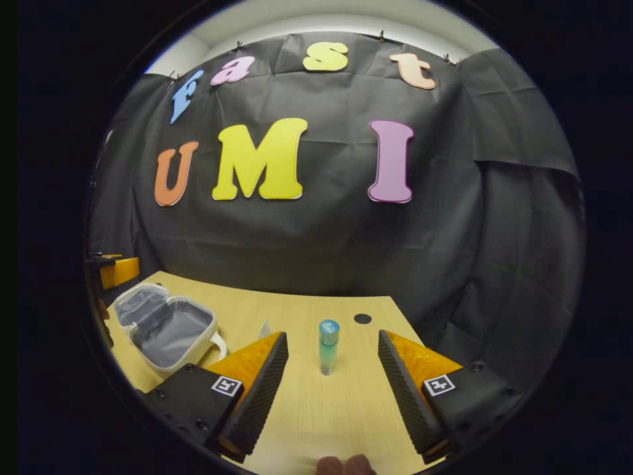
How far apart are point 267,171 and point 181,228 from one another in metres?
0.41

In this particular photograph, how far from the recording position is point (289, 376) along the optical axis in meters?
0.38

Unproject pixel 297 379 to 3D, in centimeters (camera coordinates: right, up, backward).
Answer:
(-4.8, -33.9, -36.6)

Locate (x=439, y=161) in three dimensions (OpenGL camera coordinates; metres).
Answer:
(0.455, 0.338, -0.683)

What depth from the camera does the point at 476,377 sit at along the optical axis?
0.05 metres

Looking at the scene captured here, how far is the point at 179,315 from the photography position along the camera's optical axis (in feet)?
1.49

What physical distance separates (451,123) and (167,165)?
3.793 feet

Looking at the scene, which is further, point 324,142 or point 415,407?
point 324,142

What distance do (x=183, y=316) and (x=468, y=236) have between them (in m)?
1.04

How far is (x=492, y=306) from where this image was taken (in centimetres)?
63.1

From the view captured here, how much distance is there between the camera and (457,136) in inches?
26.11

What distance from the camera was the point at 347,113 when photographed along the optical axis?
65.7 cm

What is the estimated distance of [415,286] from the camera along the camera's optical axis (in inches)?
30.50

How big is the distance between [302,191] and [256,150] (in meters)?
0.24

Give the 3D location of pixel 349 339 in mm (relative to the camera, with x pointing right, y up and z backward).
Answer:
(86, -310, -521)

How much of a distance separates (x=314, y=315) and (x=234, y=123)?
0.84 metres

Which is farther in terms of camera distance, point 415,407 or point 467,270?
point 467,270

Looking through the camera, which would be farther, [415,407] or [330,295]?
[330,295]

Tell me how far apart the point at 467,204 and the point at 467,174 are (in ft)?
0.47

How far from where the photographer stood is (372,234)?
2.412 feet

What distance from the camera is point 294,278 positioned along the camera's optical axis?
0.78 metres
